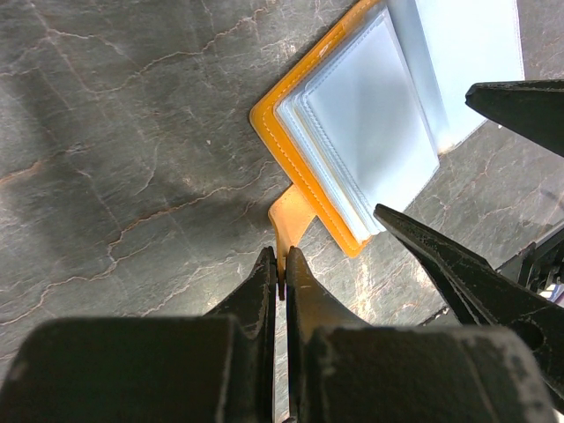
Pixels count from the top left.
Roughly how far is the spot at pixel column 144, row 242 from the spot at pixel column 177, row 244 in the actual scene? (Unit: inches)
0.5 in
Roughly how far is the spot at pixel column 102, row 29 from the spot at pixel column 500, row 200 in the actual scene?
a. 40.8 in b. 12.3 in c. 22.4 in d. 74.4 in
b. 12.3 in
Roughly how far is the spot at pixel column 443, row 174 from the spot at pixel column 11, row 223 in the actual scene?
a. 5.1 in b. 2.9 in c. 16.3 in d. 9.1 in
d. 9.1 in
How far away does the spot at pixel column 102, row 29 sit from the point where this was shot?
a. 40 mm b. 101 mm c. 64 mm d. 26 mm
b. 101 mm
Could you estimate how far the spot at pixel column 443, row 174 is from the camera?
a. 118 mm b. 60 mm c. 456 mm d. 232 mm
d. 232 mm
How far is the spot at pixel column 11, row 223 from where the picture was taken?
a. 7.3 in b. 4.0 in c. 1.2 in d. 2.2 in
b. 4.0 in
